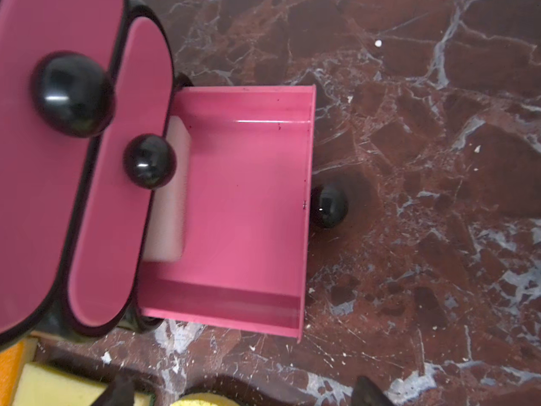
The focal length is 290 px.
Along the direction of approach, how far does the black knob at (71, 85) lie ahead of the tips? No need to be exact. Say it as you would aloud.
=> Six centimetres.
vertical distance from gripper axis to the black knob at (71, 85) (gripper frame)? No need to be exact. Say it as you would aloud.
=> Up: eight centimetres.
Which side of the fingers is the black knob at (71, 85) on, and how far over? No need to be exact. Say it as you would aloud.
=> Left: six centimetres.
